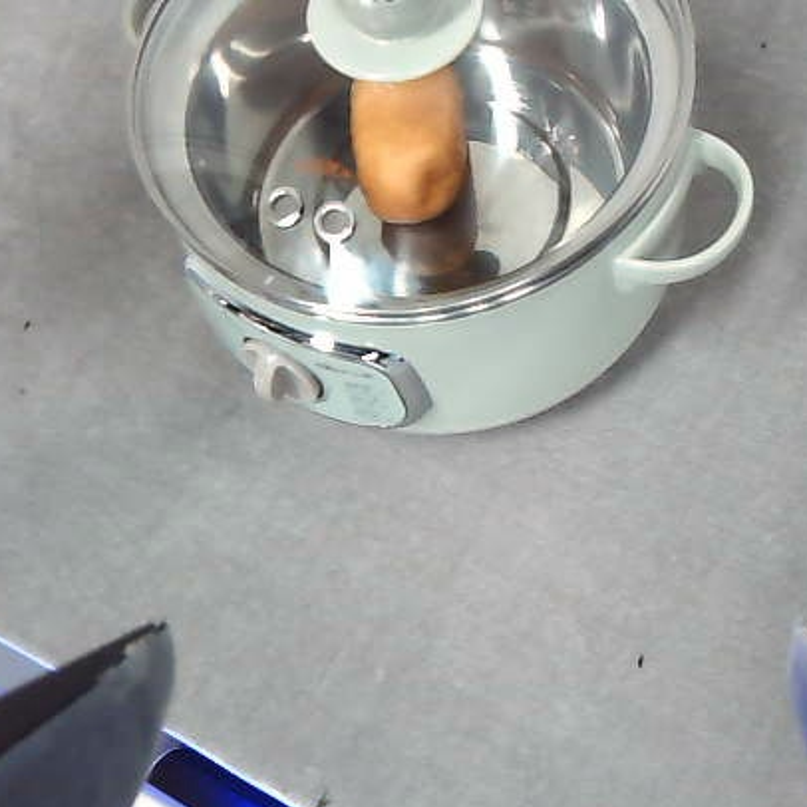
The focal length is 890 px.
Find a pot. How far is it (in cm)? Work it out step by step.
Location: (505, 358)
Edges: (165, 217), (750, 217)
Size in pixels = 750 - 165 = 585 px
Physical size ~ 23.8 cm
Depth = focal length * physical size / size in pixels = 890 * 23.8 / 585 = 36.2 cm
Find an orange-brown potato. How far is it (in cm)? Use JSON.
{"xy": [408, 146], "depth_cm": 39.6}
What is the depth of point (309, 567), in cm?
45.8
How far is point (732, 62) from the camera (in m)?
0.533
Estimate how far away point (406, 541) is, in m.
0.459
